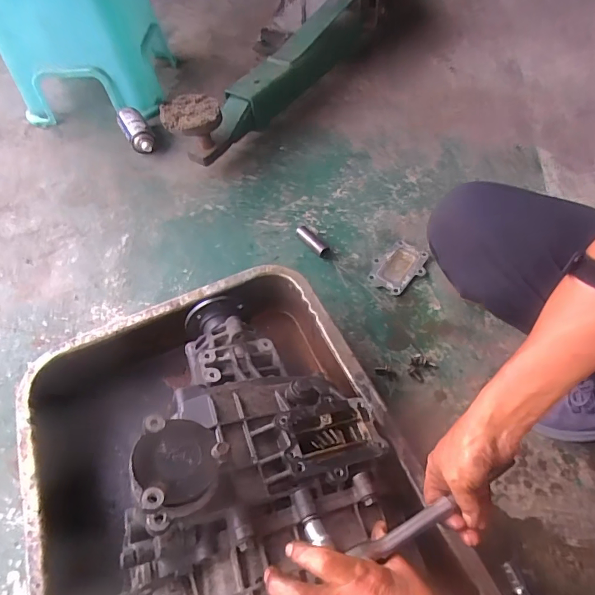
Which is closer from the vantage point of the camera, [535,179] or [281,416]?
[281,416]

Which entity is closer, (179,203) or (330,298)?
(330,298)

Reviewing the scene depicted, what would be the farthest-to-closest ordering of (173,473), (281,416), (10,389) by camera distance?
(10,389), (281,416), (173,473)

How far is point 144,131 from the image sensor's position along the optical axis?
40.24 inches

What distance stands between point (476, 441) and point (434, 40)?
126.0 centimetres

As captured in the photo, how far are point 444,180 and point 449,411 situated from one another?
548 mm

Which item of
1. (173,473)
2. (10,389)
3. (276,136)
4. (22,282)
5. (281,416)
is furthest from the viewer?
(276,136)

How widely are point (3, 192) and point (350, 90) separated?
0.919 meters

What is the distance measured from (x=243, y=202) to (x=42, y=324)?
17.69 inches

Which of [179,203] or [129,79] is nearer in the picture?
[179,203]

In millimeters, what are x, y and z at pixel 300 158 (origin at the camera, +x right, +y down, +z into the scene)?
(8, -344, 1043)

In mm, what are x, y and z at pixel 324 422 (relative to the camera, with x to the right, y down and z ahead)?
(32, 144, 500)

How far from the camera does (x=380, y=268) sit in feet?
2.710

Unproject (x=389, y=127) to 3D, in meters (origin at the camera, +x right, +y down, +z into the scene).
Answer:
(0.247, -0.456, 1.124)

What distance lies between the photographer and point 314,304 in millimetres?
665

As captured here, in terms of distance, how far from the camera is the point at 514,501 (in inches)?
22.64

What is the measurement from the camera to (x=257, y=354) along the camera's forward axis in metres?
0.603

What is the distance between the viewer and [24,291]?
837mm

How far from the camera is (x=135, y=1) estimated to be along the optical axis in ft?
3.510

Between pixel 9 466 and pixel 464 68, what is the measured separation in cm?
142.5

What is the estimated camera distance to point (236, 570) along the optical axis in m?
0.389

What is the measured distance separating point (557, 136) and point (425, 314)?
0.650 meters

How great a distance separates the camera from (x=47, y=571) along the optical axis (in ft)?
1.603
